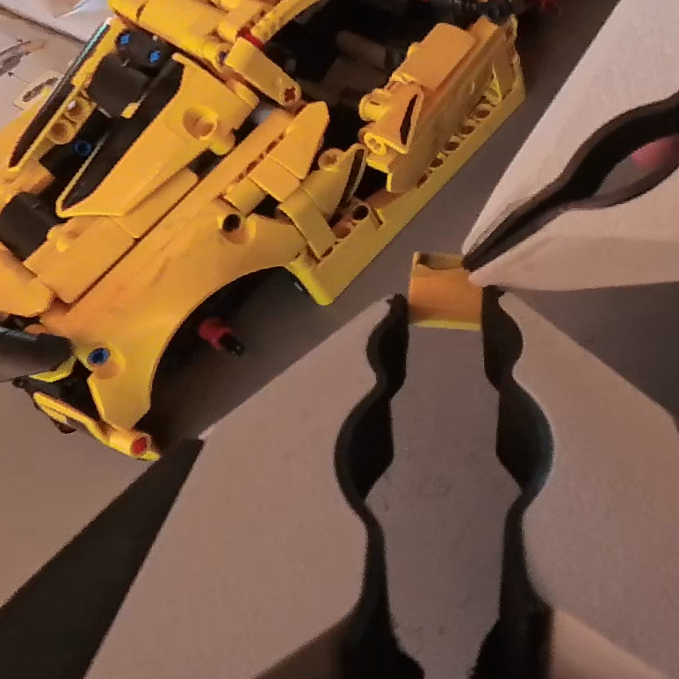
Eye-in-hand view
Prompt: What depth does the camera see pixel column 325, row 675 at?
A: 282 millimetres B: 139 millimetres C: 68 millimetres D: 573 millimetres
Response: C

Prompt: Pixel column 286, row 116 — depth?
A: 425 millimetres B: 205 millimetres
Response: B

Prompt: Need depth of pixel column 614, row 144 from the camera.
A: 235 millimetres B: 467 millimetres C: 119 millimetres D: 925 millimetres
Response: C

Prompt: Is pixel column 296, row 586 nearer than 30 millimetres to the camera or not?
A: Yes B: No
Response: B

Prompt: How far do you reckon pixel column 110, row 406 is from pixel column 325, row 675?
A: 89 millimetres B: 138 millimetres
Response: B

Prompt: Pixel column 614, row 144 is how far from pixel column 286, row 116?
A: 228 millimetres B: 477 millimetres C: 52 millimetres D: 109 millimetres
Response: D

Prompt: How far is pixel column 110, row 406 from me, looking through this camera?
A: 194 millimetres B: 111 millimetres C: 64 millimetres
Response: A

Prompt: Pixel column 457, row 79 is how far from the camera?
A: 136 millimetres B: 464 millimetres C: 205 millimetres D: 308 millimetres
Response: C

